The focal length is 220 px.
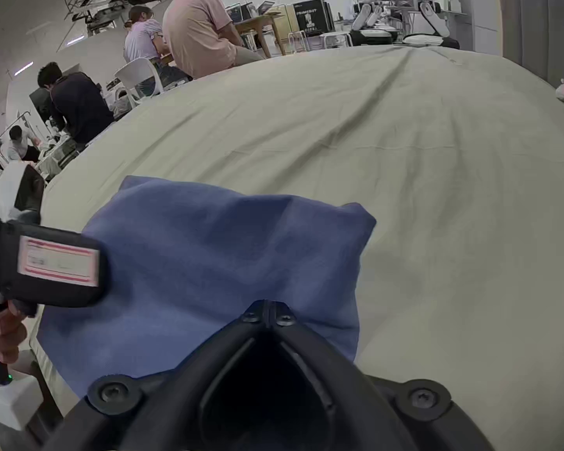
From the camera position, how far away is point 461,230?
0.123 metres

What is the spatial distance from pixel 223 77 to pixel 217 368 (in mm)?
886

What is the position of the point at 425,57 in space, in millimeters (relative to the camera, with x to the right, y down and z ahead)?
(414, -461, 418)

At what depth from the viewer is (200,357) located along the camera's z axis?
0.210 ft

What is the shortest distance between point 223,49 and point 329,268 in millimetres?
1571

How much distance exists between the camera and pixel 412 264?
4.77 inches

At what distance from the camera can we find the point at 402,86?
0.286 m

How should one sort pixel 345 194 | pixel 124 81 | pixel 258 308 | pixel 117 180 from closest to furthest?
pixel 258 308, pixel 345 194, pixel 117 180, pixel 124 81

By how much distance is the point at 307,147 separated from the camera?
0.729ft

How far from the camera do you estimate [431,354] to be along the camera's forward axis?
0.087 m

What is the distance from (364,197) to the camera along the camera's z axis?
0.162 metres

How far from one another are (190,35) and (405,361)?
1.650 meters

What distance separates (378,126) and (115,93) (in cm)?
316.8

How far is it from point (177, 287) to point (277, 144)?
18.1 cm

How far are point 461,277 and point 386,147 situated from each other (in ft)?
0.465

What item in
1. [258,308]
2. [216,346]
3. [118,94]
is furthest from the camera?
[118,94]

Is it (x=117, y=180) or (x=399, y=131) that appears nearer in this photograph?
(x=399, y=131)

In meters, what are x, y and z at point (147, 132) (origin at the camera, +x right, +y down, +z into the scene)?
(-0.334, -0.225, 0.454)

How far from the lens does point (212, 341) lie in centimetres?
7.3

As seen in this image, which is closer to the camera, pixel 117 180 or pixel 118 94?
pixel 117 180

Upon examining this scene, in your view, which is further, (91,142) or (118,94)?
(118,94)

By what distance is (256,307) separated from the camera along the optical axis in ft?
0.319

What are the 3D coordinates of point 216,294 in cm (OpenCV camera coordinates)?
(-3.9, 4.3, 12.9)
